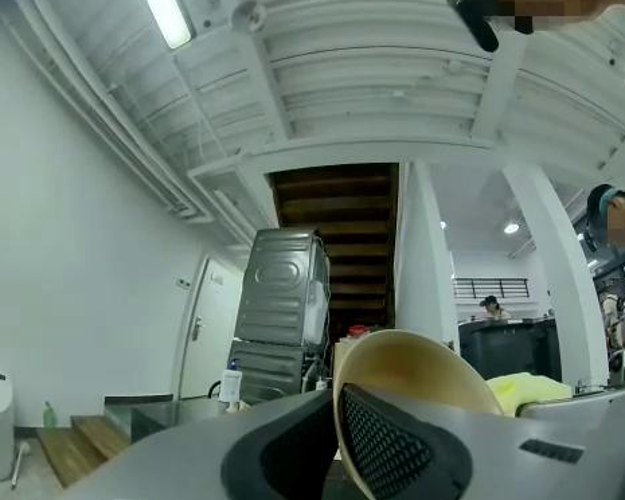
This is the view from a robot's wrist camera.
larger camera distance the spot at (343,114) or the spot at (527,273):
the spot at (527,273)
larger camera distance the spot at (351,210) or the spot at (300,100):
the spot at (351,210)
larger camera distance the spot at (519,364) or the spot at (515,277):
the spot at (515,277)
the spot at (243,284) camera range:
4 ft
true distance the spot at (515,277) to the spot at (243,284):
16 ft
